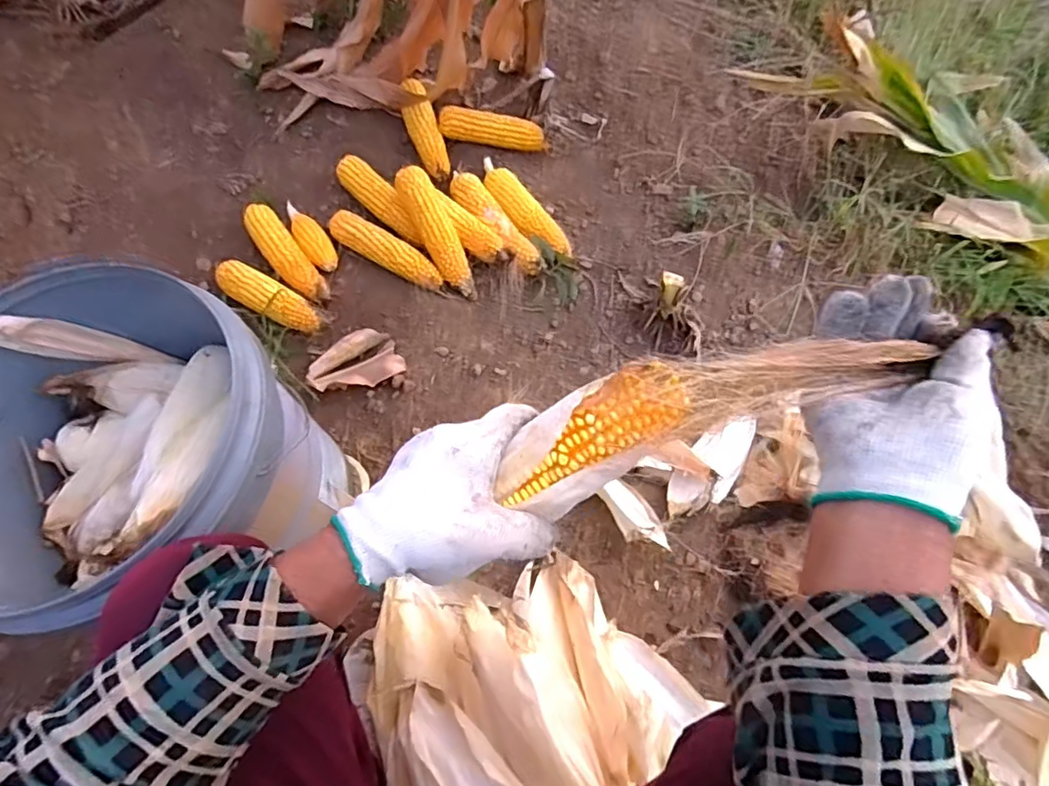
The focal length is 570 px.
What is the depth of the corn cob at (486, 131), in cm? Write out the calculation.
Edge pixels: (437, 119), (545, 138)
Physical size ≈ 20.4 cm
Apparent size = √((545 - 437)² + (138 - 119)²) = 110 px
Depth = focal length · physical size / apparent size = 570 · 20.4 / 110 = 105.7 cm
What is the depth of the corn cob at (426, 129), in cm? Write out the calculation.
Edge pixels: (406, 79), (441, 181)
Physical size ≈ 20.2 cm
Apparent size = √((441 - 406)² + (181 - 79)²) = 108 px
Depth = focal length · physical size / apparent size = 570 · 20.2 / 108 = 106.6 cm
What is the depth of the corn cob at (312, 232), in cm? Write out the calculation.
Edge pixels: (286, 203), (335, 270)
Physical size ≈ 14.2 cm
Apparent size = √((335 - 286)² + (270 - 203)²) = 83 px
Depth = focal length · physical size / apparent size = 570 · 14.2 / 83 = 97.5 cm
